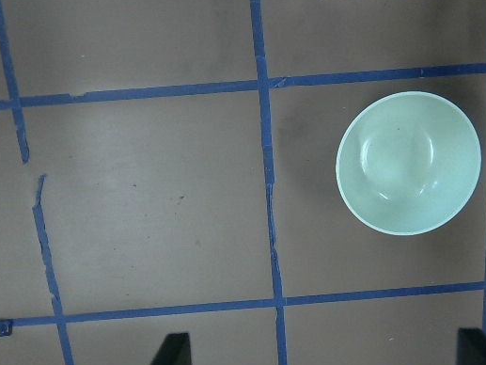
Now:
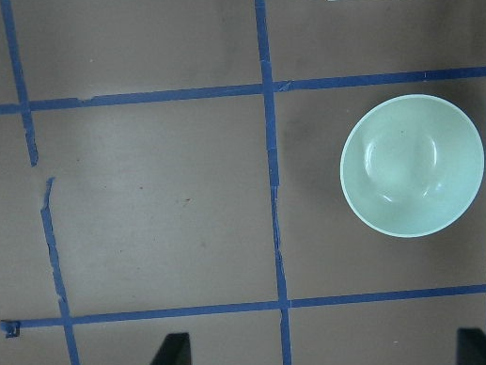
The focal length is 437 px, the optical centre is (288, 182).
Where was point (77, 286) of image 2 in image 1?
[70, 284]
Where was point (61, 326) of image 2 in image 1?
[54, 325]
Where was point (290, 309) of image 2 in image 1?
[285, 306]
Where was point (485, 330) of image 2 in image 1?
[482, 328]
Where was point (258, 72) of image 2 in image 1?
[254, 68]
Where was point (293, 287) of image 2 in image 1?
[289, 285]
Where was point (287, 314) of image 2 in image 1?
[282, 312]
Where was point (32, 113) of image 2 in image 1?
[23, 109]
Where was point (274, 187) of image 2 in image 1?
[269, 185]
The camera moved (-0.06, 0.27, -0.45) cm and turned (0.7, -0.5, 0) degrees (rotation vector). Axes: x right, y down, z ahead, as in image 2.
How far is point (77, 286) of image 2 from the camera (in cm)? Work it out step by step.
Same point in image 1: (70, 284)
Lens distortion: small
With the camera's turn undone = (70, 284) rotated by (-0.7, 0.5, 0) degrees = (74, 289)
Shift in x = 74 - 77 = -3 px, too small to triangulate
Estimated depth ≈ 48.8 cm
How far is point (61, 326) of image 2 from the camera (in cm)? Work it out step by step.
Same point in image 1: (54, 325)
Lens distortion: small
With the camera's turn undone = (54, 325) rotated by (-0.7, 0.5, 0) degrees = (58, 330)
Shift in y = 330 - 326 = 4 px, too small to triangulate
Estimated depth ≈ 50.0 cm
